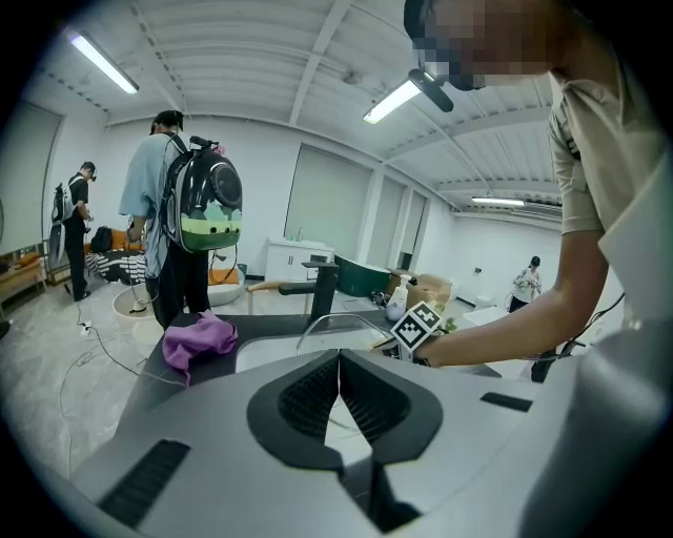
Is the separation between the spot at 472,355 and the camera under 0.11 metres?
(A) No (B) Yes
A
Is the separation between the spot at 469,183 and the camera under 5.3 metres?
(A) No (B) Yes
B
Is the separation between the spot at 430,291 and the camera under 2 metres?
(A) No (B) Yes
A
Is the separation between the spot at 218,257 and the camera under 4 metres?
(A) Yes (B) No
A
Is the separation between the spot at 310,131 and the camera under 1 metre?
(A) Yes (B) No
B
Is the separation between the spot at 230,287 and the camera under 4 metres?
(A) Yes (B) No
A
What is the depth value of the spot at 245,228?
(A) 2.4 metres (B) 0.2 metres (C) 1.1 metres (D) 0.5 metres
A
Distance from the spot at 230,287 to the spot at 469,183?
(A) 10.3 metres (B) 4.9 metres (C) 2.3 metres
B
